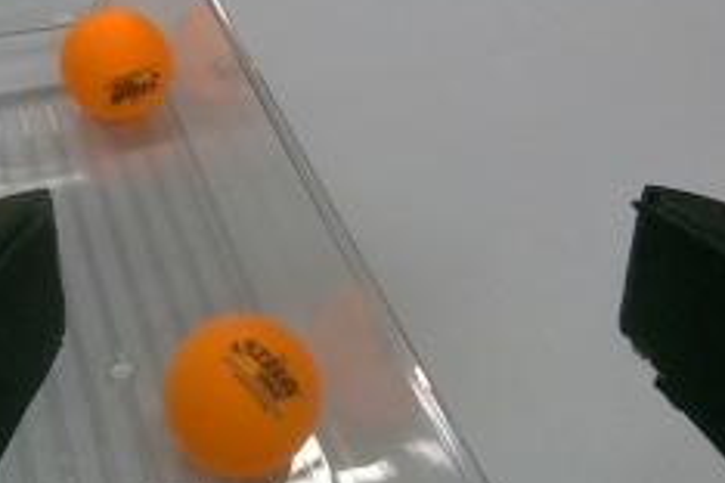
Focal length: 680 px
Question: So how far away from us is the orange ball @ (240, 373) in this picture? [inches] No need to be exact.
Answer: 6

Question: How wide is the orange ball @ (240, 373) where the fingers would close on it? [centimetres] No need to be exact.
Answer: 4

